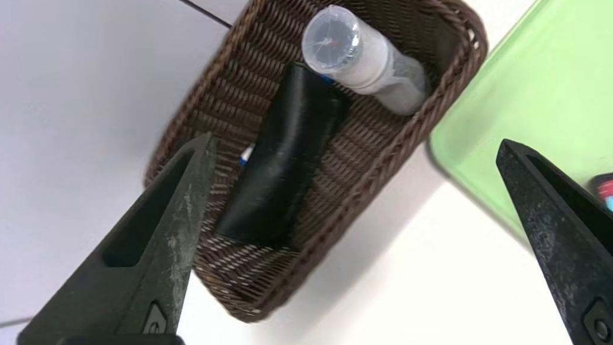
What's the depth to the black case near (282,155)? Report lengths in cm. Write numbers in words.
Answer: Thirty-five centimetres
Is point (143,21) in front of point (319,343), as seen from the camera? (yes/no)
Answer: Yes
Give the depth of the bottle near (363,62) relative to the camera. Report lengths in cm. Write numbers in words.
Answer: Twenty-three centimetres
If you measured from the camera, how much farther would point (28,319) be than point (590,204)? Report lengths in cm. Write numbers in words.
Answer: Thirty-eight centimetres
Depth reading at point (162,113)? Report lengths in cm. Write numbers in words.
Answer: Thirty-seven centimetres
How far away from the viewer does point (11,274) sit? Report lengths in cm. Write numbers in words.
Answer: Forty centimetres
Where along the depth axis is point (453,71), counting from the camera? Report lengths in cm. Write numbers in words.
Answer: Twenty-five centimetres
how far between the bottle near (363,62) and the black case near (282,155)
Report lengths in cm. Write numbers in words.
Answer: Fifteen centimetres
